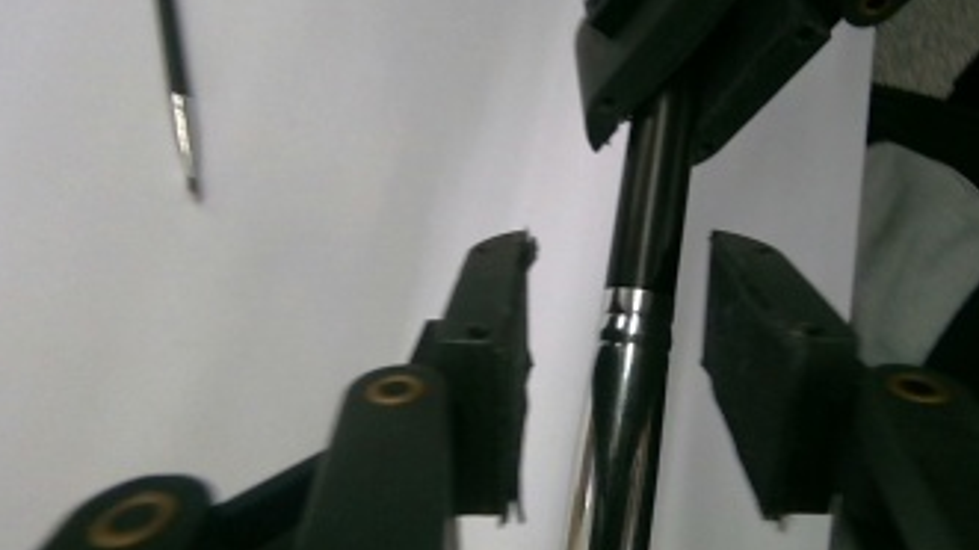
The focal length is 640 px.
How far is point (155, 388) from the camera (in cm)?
19.4
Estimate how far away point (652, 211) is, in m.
0.107
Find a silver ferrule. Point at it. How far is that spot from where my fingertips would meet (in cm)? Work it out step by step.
Where the fingertips would meet: at (608, 290), depth ~ 11.4 cm
Silver ferrule: at (616, 462), depth ~ 9.9 cm
Ahead = object depth - fingertip depth = 9.9 - 11.4 = -1.5 cm
Right of the fingertips ~ 0.0 cm
Down from the fingertips ~ 2.6 cm
Total distance = sqrt(ahead**2 + right**2 + down**2) = sqrt((-1.5)**2 + 0.0**2 + 2.6**2) = 3.0 cm
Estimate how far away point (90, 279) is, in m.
0.202
